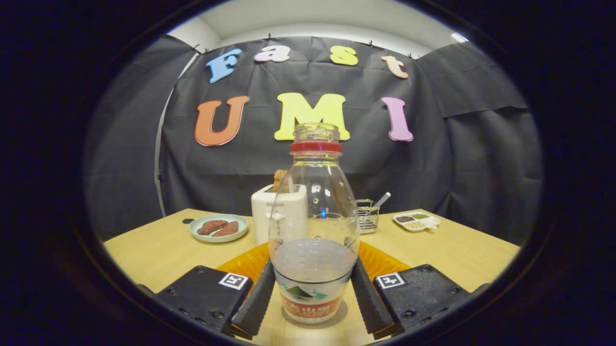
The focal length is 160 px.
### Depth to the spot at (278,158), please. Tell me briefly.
Depth: 0.666 m.

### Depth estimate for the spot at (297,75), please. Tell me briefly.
I'd estimate 0.668 m.

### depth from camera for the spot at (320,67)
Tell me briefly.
Close to 0.673 m.

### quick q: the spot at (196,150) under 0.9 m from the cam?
yes

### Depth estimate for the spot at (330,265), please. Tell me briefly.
The depth is 0.080 m.

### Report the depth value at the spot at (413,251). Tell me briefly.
About 0.313 m.

